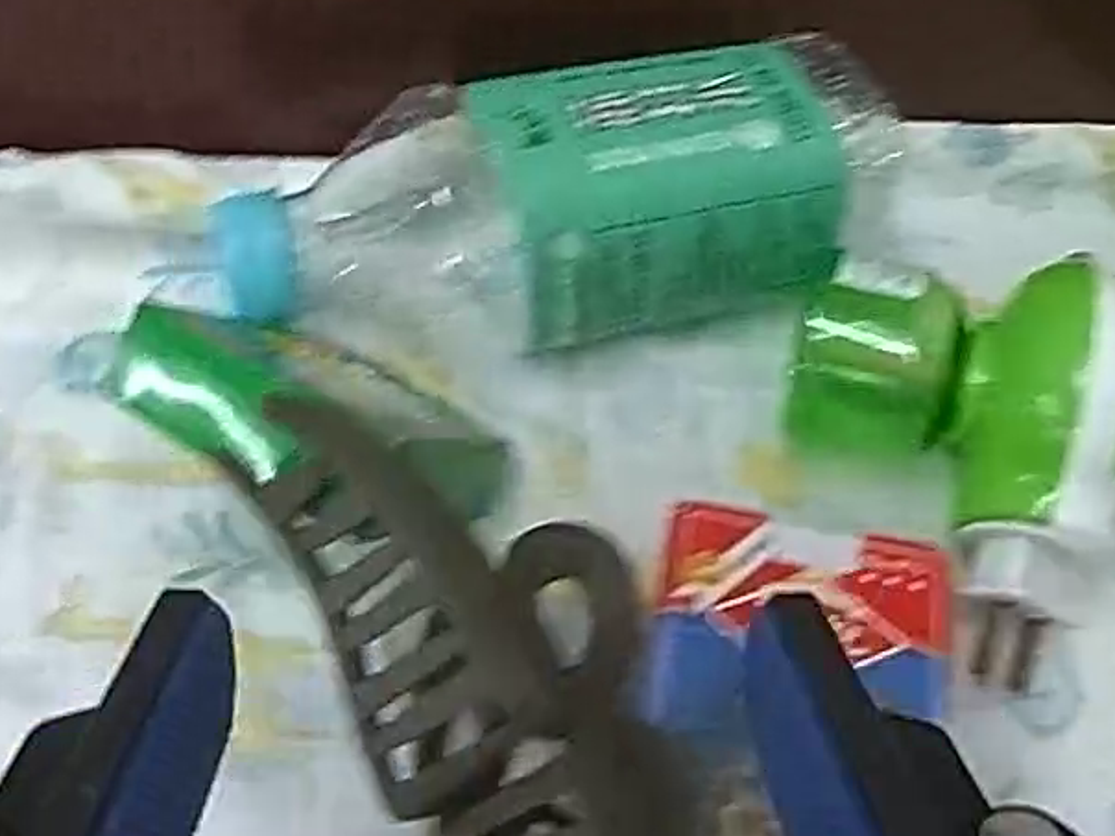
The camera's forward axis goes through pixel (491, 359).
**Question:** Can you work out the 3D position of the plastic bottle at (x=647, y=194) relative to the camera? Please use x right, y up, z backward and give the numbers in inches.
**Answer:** [1.1, 1.1, -8.9]

